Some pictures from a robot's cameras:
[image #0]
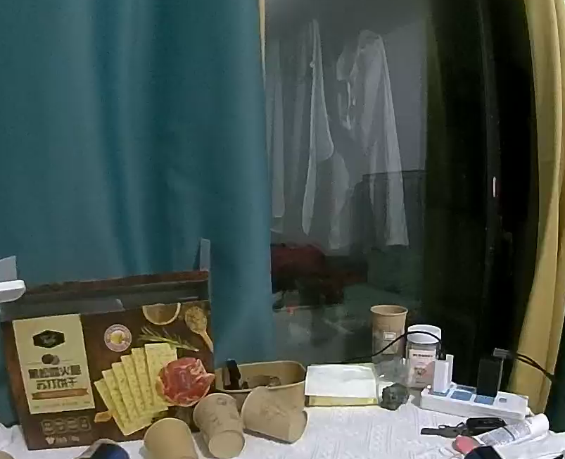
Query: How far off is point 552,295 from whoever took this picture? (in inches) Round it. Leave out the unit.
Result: 41
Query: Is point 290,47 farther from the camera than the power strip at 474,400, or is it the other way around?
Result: point 290,47
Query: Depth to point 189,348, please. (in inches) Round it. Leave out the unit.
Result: 26
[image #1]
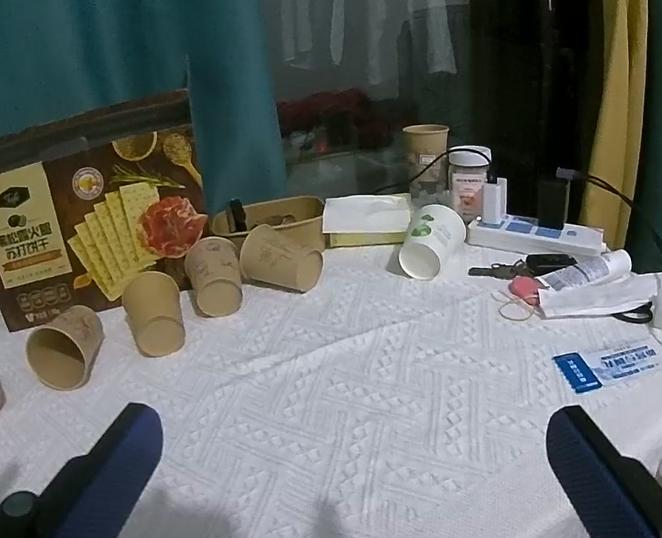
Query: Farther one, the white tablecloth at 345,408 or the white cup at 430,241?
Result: white cup
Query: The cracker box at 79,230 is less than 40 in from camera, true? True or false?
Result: true
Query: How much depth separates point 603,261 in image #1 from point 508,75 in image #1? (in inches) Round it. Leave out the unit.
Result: 25
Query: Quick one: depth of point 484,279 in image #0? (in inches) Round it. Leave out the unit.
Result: 49
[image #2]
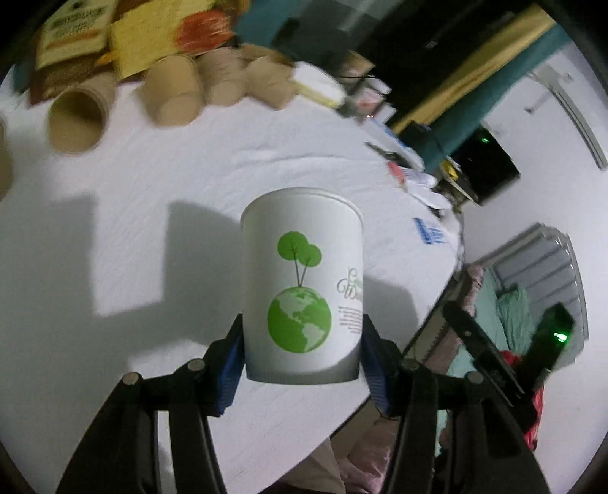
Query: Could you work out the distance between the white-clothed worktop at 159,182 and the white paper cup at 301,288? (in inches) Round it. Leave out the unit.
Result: 7
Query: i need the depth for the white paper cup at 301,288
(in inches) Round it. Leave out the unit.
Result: 3
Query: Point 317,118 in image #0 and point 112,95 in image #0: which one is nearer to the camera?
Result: point 112,95 in image #0
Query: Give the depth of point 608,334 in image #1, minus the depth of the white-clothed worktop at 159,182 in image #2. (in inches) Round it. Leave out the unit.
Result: 10
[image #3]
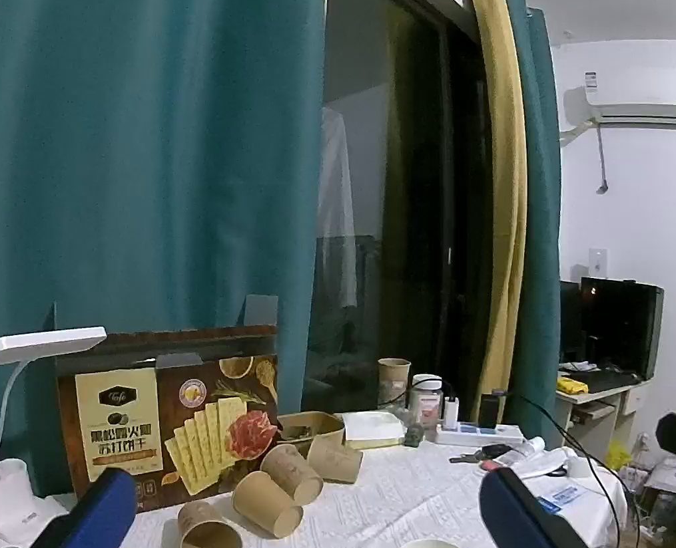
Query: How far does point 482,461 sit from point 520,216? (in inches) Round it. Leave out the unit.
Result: 33
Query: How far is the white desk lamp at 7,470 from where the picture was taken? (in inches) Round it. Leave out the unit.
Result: 15
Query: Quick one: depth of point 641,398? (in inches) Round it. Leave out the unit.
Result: 67
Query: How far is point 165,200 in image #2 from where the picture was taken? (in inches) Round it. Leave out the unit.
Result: 7
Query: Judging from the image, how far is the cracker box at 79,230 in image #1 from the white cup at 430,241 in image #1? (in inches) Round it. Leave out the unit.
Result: 18
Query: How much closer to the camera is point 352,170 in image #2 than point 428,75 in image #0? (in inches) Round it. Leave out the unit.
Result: 43
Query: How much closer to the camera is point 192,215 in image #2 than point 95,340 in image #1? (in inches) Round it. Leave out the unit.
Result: 12
